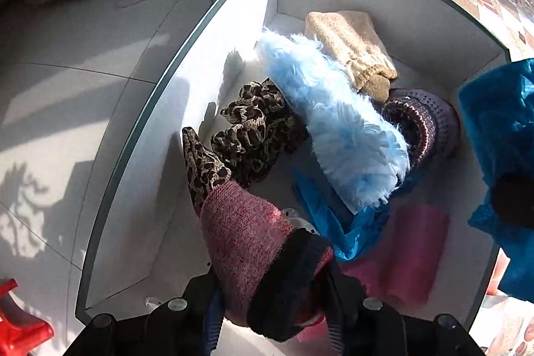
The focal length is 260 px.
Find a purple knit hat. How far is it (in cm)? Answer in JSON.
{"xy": [424, 122], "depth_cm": 14.2}
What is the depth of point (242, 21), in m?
0.157
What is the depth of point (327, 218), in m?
0.162
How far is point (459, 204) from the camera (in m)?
0.155
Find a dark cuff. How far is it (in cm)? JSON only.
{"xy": [288, 283], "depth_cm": 8.4}
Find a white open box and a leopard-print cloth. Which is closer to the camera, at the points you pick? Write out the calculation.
White open box: pixel (237, 0), depth ≈ 13.1 cm
Leopard-print cloth: pixel (255, 130), depth ≈ 15.1 cm
Depths: 13.1 < 15.1
Answer: white open box
